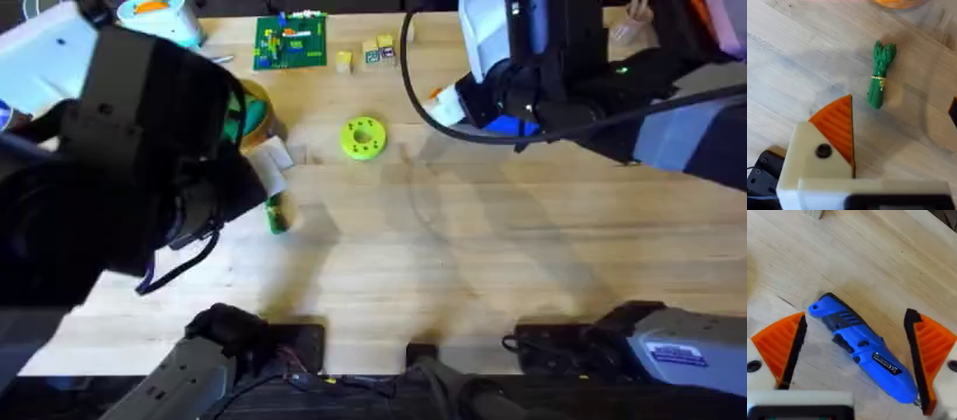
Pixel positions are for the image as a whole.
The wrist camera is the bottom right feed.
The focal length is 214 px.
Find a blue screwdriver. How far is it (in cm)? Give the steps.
Pixel: (862, 353)
Opposite edges: (818, 300), (917, 398)
Size in the image = √((917 - 818)² + (398 - 300)²) = 139 px
Physical size ≈ 19.8 cm
Distance = focal length · physical size / size in the image = 214 · 19.8 / 139 = 30.5 cm
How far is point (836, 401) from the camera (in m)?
0.093
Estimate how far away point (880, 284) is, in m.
0.381
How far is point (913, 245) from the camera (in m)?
0.428
